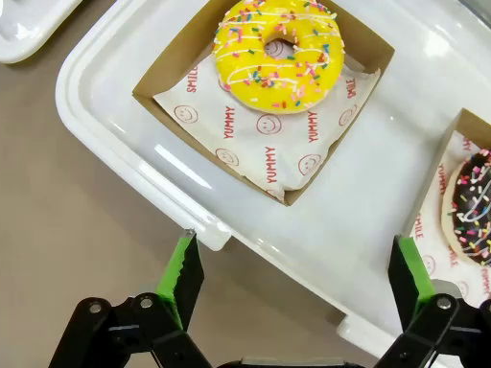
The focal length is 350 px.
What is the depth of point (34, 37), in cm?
22.5
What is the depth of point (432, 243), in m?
0.25
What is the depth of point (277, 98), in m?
0.23
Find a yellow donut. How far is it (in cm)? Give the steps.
Location: (273, 85)
Edge pixels: (213, 44), (343, 60)
Apparent size = √((343 − 213)² + (60 − 44)²) = 131 px
Actual size ≈ 9.1 cm
Distance = focal length × actual size / apparent size = 350 × 9.1 / 131 = 24.3 cm
